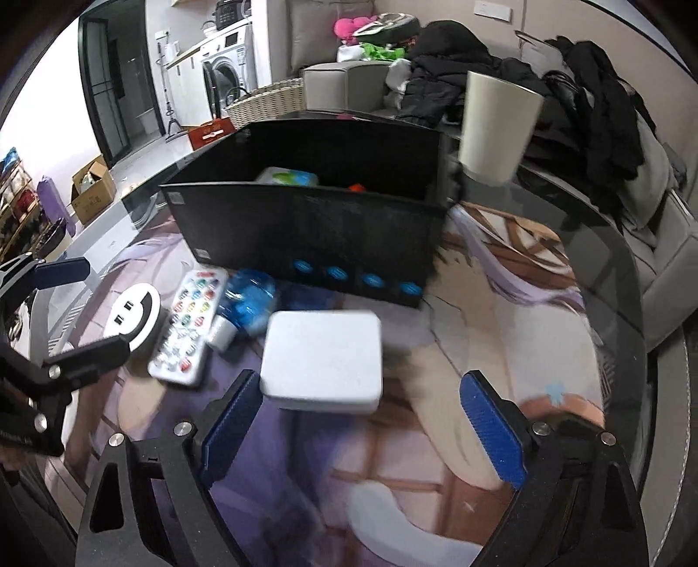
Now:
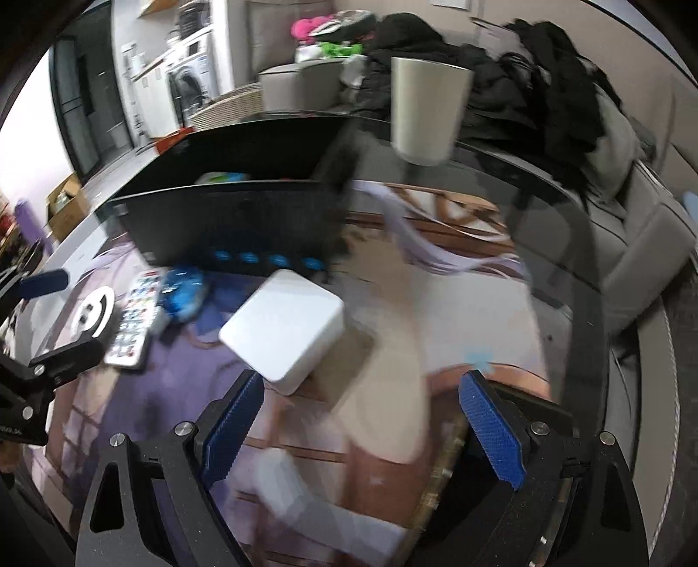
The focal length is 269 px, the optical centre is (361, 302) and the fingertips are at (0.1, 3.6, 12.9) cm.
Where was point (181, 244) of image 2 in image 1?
[245, 246]
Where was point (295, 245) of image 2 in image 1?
[394, 267]
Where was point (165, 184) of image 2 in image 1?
[223, 176]
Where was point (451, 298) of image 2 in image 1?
[531, 329]
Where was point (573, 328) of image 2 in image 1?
[618, 360]
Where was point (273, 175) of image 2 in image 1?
[351, 181]
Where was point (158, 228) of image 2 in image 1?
[216, 224]
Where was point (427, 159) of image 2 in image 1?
[494, 179]
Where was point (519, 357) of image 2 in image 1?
[584, 389]
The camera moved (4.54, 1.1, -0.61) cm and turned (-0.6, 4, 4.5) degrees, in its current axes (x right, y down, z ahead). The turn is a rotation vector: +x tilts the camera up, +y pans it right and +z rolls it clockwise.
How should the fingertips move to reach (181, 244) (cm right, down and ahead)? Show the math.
Same point in image 1: (245, 246)
Lens distortion: too large to triangulate
Estimated depth ≈ 15.1 cm
Right of the camera ≈ -12.4 cm
Down from the camera ≈ -4.0 cm
Offset = (right, down, depth) − fingertips = (-12.4, -4.0, 15.1) − (0.1, 3.6, 12.9) = (-12.5, -7.6, 2.2) cm
Would the fingertips close on that exact spot? no
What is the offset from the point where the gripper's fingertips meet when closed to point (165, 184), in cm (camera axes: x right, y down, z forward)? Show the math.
Same point in image 1: (223, 176)
Lens distortion: too large to triangulate
Estimated depth ≈ 17.8 cm
Right of the camera ≈ -17.9 cm
Down from the camera ≈ -10.8 cm
Offset = (right, down, depth) − fingertips = (-17.9, -10.8, 17.8) − (0.1, 3.6, 12.9) = (-18.0, -14.4, 4.9) cm
Would the fingertips close on that exact spot? no
